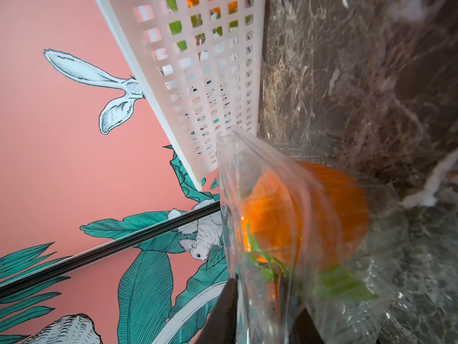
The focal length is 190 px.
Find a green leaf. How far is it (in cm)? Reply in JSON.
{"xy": [145, 288], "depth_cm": 69.7}
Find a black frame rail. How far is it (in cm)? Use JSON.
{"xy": [79, 261], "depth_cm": 73.3}
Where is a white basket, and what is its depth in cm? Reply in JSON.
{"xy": [199, 84], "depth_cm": 14.7}
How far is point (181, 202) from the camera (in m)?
0.746
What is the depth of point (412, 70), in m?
0.077
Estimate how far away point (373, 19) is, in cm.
8.5
